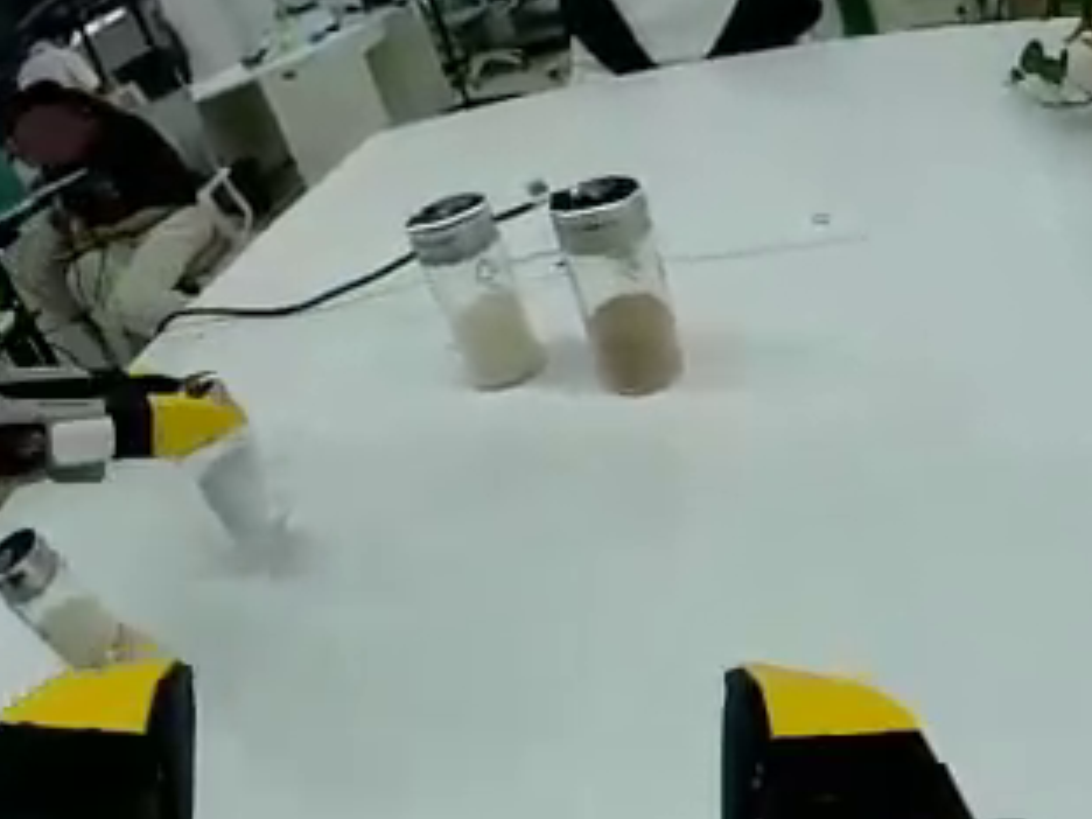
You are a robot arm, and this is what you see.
The physical width of the seasoning bottle @ [600, 218] comes out to 0.051 meters.
A ruler laid along the seasoning bottle @ [600, 218] would read about 0.131 meters.
